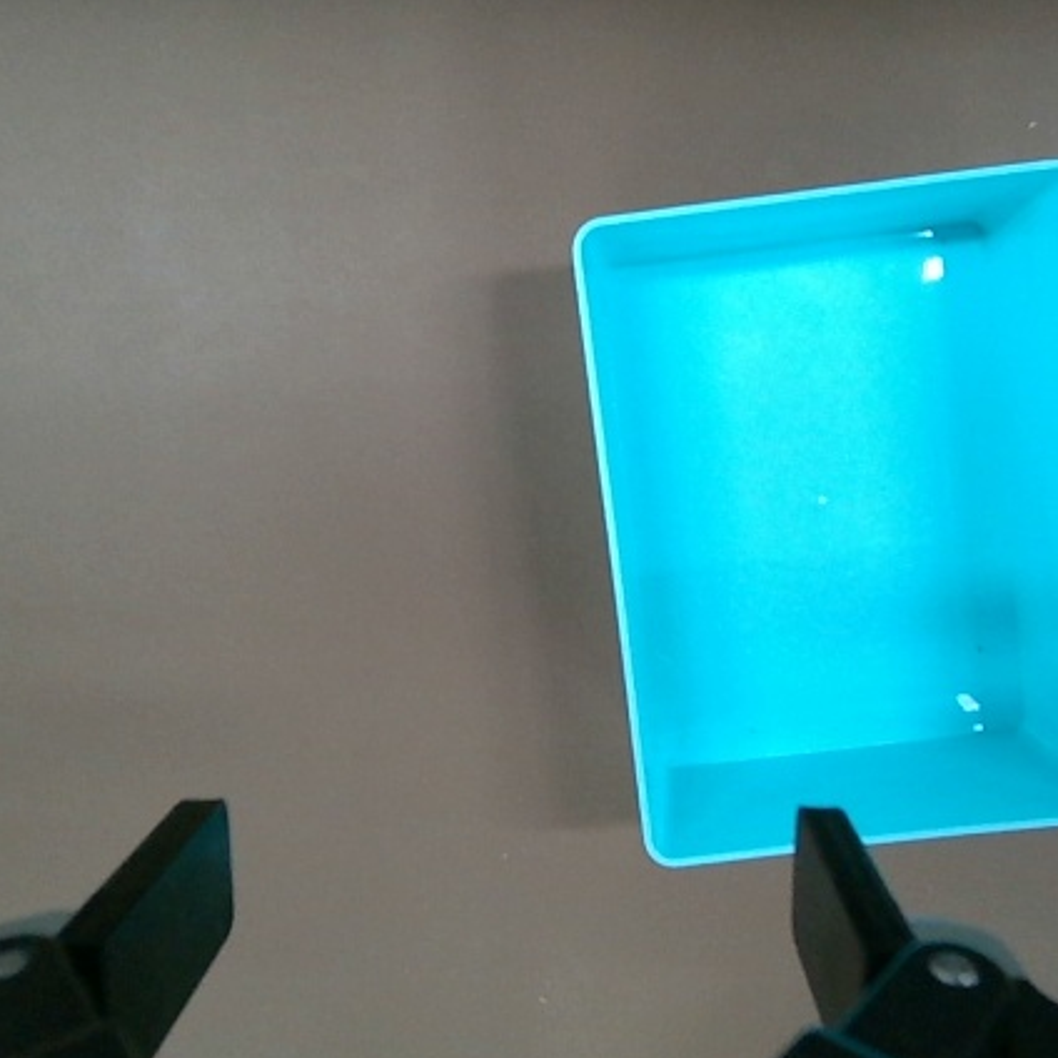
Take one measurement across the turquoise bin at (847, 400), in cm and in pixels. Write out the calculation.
Actual span ≈ 31.9 cm
Opposite edges: (827, 190), (899, 840)
Span in the image = √((899 − 827)² + (840 − 190)²) = 654 px
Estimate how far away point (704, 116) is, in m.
0.542
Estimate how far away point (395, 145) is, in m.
0.550
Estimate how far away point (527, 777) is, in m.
0.584
